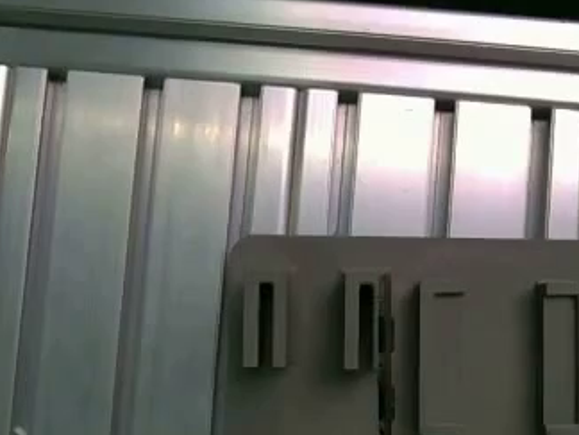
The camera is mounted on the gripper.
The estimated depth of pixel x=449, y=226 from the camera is 27.9 centimetres.
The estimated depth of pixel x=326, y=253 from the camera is 27.4 centimetres.
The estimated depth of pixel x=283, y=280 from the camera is 25.1 centimetres.
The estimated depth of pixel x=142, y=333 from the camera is 28.1 centimetres.
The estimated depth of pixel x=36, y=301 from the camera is 28.5 centimetres.
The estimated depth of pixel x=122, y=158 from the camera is 29.0 centimetres.
